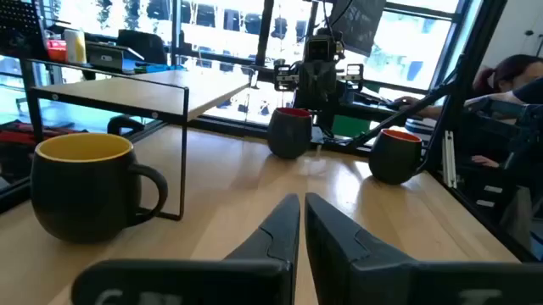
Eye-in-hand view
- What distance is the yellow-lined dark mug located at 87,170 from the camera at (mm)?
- 264 millimeters
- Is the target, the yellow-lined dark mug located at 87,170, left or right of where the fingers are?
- left
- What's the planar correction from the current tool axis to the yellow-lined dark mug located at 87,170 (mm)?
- left by 191 millimeters, then down by 49 millimeters
